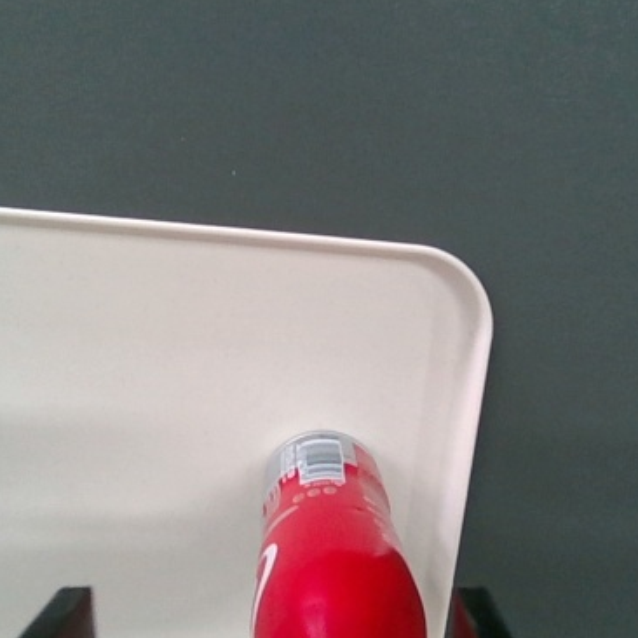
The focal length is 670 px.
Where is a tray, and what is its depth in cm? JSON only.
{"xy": [7, 407], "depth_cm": 28.6}
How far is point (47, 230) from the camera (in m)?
0.270
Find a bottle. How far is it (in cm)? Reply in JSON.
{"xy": [340, 633], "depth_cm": 15.7}
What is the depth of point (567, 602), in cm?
32.5
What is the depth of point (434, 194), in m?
0.275
